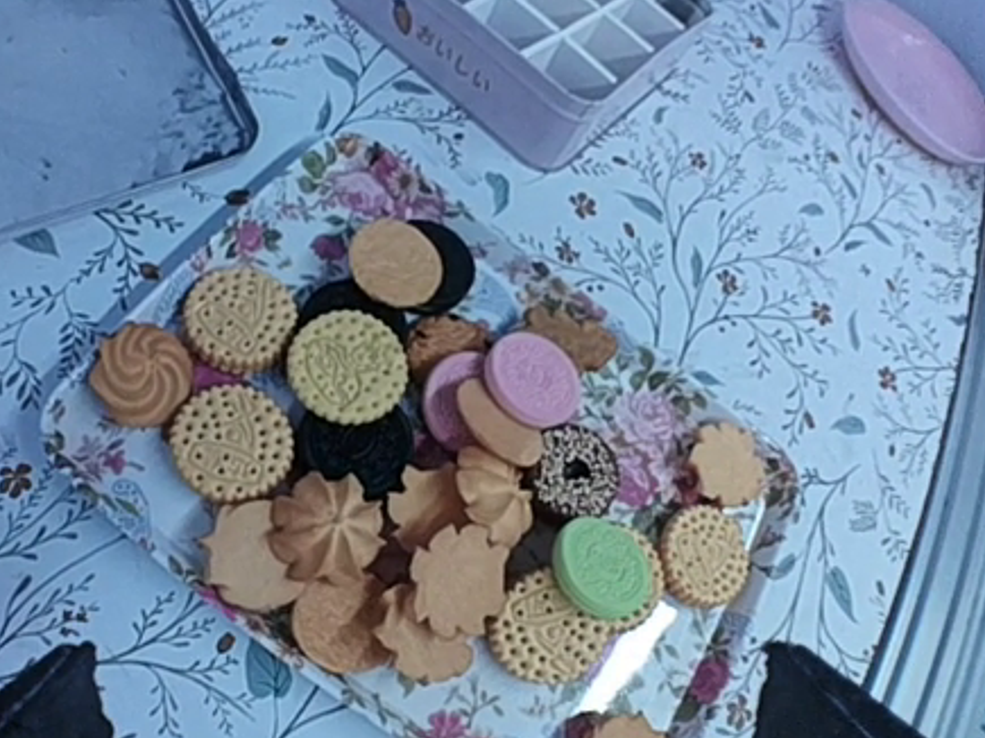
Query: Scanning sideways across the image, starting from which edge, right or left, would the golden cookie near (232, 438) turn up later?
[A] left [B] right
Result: B
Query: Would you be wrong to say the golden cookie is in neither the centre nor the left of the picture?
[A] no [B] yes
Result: B
